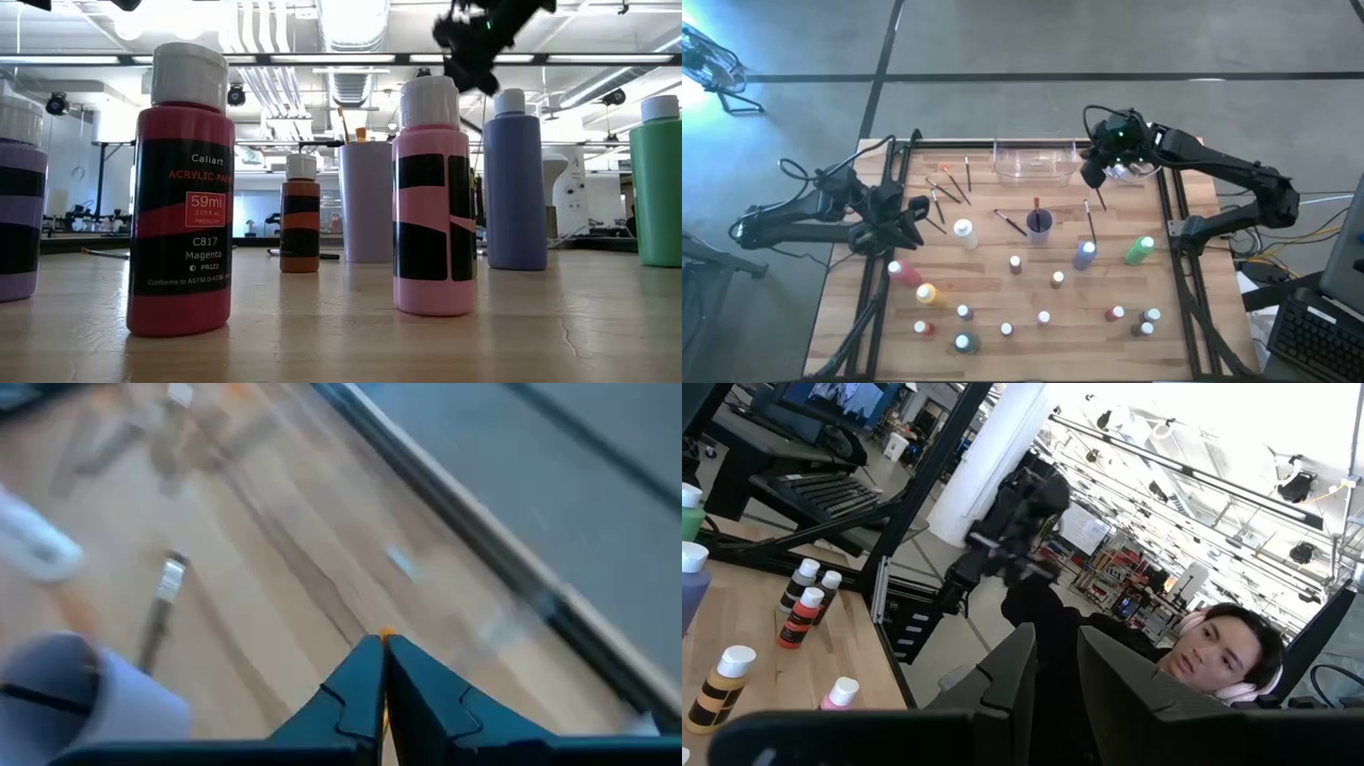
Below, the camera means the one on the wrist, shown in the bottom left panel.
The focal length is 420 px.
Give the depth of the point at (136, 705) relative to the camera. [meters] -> 0.260 m from the camera.
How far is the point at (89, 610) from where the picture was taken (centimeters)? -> 39.1 cm, roughly.
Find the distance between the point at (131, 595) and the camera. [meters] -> That's 0.395 m.
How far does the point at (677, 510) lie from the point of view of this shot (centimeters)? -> Somewhere near 135.9 cm.
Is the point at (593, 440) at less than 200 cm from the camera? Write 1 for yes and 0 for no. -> 1
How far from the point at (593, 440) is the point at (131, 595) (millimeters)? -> I get 1676 mm.
